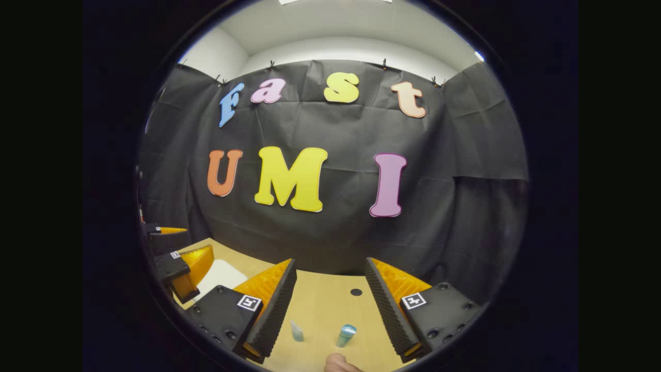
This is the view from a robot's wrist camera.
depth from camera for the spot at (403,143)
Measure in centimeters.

68.5 cm

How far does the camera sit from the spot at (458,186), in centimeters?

70.3 cm

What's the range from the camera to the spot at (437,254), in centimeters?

73.3 cm

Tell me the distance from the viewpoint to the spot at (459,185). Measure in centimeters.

69.7 cm

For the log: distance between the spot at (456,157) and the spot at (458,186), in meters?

0.177 m

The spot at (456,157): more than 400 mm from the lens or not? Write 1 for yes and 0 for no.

1

